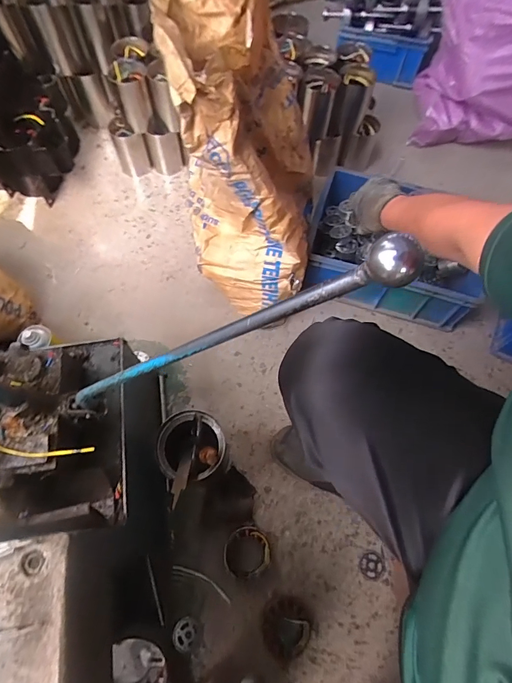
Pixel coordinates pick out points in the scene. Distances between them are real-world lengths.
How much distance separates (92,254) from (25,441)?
65.1cm

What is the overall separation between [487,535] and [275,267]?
59.3 centimetres

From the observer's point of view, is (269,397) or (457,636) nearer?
(457,636)

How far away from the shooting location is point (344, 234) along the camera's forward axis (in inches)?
35.33

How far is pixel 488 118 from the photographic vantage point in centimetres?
103.6

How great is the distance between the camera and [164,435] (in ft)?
2.18

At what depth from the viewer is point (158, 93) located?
0.97m

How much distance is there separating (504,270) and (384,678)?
2.255 feet

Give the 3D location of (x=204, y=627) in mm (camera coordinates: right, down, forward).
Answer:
(-91, 507, 684)

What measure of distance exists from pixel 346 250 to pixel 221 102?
1.536 feet

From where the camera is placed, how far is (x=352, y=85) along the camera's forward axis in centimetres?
90.2

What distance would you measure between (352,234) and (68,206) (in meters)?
0.78

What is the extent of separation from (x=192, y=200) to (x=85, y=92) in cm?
62.4

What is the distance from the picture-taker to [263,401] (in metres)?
0.86

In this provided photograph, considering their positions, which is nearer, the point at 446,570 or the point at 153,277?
the point at 446,570

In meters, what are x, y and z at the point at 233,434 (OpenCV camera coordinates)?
(-0.048, 0.200, 0.828)

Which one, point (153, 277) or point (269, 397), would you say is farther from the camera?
point (153, 277)

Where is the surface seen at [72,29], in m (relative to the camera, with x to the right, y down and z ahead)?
(-0.472, -0.801, 0.990)

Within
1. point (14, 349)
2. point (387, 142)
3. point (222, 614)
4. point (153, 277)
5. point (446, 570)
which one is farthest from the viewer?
point (387, 142)

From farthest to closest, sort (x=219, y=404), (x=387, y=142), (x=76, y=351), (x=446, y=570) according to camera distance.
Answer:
(x=387, y=142)
(x=219, y=404)
(x=76, y=351)
(x=446, y=570)

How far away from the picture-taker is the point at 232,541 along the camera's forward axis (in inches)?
27.98

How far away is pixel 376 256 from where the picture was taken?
206 millimetres

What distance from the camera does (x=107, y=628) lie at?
60.5 cm
